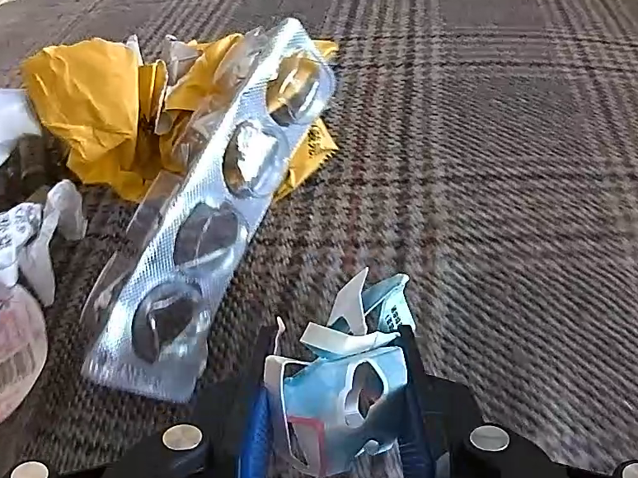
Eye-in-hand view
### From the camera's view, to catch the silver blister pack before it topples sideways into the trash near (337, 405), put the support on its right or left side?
right

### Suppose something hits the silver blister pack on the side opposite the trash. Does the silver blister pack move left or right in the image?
right

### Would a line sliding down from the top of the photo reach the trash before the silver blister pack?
no

